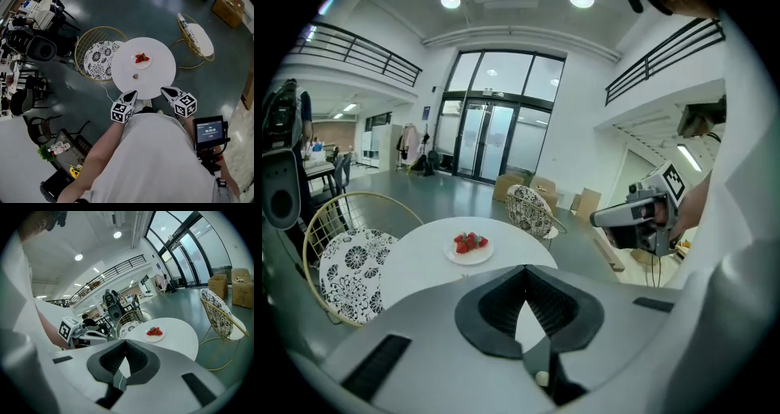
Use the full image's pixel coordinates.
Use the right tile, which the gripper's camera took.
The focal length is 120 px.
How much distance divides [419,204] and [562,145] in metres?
3.52

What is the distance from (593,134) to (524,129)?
1.93 metres

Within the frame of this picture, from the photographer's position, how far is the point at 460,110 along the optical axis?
2997mm

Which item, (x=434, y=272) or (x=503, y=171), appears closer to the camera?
(x=434, y=272)

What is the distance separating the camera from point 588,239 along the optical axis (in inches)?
84.49

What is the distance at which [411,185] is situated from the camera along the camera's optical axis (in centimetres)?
237.0

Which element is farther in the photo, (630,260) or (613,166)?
(613,166)

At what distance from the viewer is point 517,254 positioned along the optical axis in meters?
0.39

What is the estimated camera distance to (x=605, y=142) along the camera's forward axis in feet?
9.23

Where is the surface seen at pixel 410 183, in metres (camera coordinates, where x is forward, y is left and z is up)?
(2.409, 2.825, 0.572)

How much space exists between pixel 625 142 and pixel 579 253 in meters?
3.53

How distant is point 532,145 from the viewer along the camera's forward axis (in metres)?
3.28

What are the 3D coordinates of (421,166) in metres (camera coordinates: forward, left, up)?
(2.935, 3.041, 1.187)

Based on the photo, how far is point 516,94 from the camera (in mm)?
2739

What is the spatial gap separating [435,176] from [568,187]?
4030 millimetres

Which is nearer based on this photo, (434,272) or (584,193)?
(434,272)

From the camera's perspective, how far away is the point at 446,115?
304.2cm

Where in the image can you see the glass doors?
(492, 136)
